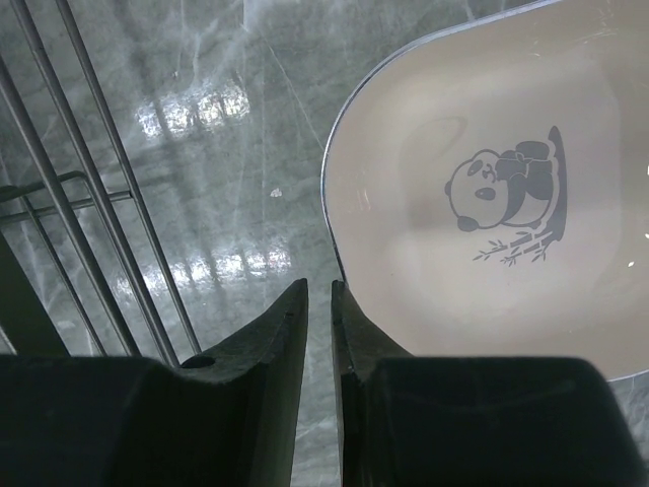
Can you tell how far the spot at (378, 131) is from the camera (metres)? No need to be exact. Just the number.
0.16

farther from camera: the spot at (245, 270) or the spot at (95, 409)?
spot at (245, 270)

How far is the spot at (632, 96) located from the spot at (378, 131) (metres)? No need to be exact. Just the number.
0.10

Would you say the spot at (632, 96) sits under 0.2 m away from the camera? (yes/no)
yes

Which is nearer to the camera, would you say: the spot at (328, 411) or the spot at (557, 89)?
spot at (557, 89)

